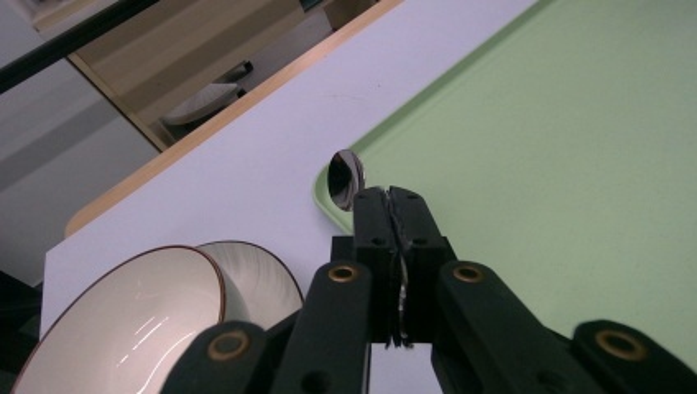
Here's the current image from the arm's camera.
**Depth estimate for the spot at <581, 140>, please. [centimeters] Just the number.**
24

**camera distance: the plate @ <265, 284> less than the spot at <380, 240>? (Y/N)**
N.

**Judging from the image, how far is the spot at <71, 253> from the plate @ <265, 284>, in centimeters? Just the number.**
28

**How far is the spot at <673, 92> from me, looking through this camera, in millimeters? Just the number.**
237

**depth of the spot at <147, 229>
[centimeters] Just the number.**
35

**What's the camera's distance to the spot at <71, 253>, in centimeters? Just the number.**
37

